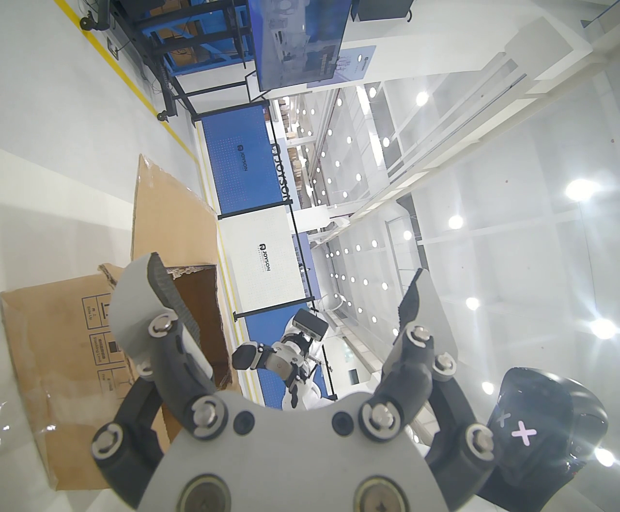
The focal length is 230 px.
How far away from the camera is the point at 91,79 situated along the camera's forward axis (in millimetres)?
1263

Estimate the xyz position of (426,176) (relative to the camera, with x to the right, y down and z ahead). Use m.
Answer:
(2.499, -1.612, 4.360)

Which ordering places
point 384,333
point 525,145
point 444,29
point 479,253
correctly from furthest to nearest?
point 384,333
point 479,253
point 525,145
point 444,29

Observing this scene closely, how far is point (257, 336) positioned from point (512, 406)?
3098 millimetres

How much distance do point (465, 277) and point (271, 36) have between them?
448.1cm

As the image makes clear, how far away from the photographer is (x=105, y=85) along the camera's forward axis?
54.95 inches

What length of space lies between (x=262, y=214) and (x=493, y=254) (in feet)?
12.344

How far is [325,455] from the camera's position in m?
0.050

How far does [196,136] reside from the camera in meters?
3.262

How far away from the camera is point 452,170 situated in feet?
13.209

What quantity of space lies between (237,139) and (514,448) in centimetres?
375.2

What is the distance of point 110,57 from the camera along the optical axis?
147.3 cm

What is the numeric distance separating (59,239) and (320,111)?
6845 mm

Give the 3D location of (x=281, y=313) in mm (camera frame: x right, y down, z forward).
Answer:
(-214, 754, 3262)

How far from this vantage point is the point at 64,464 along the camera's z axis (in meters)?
0.195

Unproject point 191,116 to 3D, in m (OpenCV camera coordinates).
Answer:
(-1.514, -2.065, 3.240)

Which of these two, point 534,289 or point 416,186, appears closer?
point 534,289

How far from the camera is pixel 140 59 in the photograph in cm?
192.6

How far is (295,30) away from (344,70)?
1.340 meters

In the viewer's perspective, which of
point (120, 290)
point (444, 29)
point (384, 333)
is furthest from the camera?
point (384, 333)

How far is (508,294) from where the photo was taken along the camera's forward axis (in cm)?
353.9

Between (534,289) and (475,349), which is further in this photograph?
(475,349)
